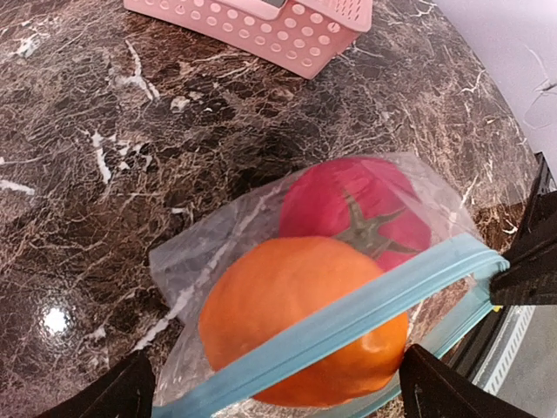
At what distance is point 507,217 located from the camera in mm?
338

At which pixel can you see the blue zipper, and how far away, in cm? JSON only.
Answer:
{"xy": [418, 283], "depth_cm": 6.7}

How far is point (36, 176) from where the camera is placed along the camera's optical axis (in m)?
0.157

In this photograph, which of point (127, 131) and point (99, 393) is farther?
point (127, 131)

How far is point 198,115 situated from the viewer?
8.25 inches

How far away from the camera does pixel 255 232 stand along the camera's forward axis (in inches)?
7.93

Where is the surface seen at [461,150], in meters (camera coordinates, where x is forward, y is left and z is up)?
(0.324, -0.244, 0.076)

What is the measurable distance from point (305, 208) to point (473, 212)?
278 millimetres

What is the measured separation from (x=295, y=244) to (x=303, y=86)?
0.641 ft

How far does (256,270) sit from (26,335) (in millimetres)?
163

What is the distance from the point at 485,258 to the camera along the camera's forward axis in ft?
0.236

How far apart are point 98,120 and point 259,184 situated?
127mm

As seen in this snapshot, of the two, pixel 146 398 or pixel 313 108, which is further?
pixel 313 108

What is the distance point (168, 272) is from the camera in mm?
176

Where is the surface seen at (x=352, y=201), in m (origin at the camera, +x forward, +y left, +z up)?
(0.131, -0.037, 0.004)

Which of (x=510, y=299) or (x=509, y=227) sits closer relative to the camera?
(x=510, y=299)

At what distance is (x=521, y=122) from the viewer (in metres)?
0.495

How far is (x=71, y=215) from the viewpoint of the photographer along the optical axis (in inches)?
6.35
